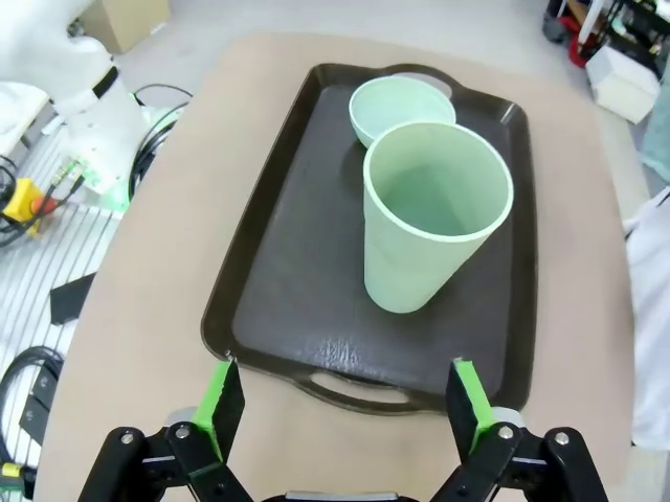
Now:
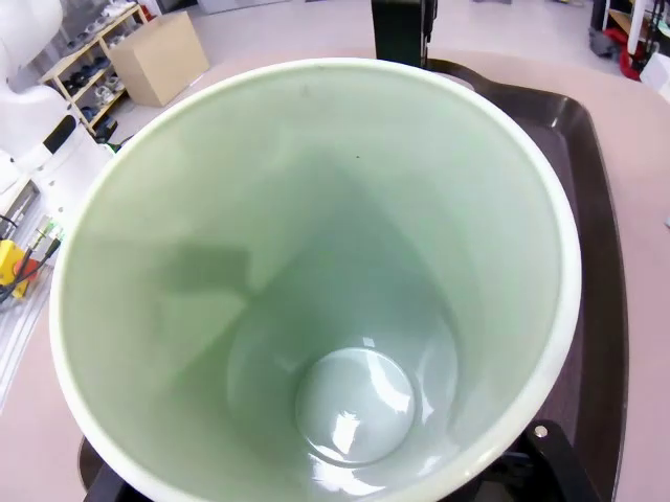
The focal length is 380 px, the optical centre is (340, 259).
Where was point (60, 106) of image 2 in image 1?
[106, 57]
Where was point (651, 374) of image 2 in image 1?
[554, 275]
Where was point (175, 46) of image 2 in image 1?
out of view
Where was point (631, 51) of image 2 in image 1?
[582, 41]
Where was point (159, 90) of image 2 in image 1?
[121, 36]
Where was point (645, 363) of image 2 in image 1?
[550, 268]
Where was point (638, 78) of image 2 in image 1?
[583, 66]
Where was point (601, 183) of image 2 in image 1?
[529, 163]
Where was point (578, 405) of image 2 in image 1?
[510, 283]
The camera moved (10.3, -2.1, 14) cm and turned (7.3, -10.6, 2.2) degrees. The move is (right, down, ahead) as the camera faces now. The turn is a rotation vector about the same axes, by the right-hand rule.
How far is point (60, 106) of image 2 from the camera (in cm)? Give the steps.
Match in image 1: (106, 57)
Lens distortion: too large to triangulate
Estimated depth ≈ 37.3 cm
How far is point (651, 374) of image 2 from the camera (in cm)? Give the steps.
Match in image 1: (554, 275)
Lens distortion: too large to triangulate
Estimated depth ≈ 16.5 cm
